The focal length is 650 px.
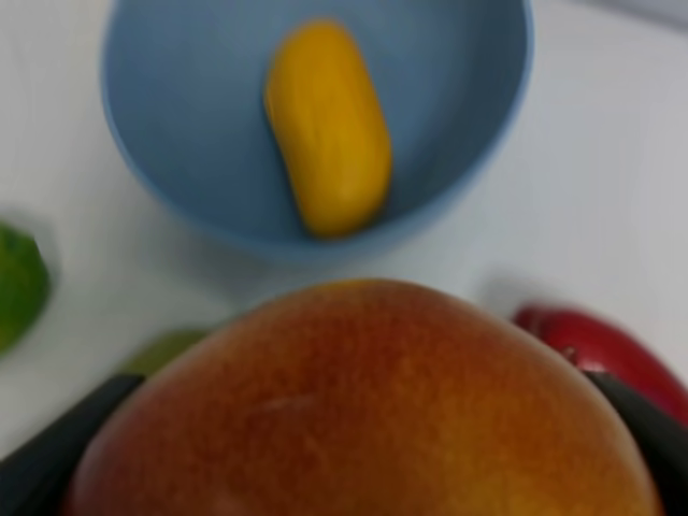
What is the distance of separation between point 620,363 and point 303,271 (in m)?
0.168

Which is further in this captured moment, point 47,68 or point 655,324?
point 47,68

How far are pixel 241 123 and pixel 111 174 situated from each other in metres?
0.090

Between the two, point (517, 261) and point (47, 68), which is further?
point (47, 68)

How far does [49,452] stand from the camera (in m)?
0.089

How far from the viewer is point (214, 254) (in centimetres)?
36.8

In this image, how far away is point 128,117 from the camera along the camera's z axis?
1.024 feet

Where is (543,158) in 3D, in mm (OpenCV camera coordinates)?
(113, -58, 364)

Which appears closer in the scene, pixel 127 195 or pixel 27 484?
pixel 27 484

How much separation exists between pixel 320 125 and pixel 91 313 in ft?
0.555

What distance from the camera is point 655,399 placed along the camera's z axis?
26.5 centimetres

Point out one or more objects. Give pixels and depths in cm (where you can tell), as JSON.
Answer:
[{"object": "light blue bowl", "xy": [184, 108], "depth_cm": 35.1}, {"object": "apple", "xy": [366, 409]}]

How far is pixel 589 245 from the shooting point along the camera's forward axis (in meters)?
0.346

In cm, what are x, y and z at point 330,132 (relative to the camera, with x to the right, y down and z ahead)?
(-0.5, -6.3, 31.7)

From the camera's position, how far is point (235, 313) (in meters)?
0.356

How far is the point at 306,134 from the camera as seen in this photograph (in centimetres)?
32.0

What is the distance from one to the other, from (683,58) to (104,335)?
0.363 meters

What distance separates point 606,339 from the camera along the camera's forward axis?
0.264m
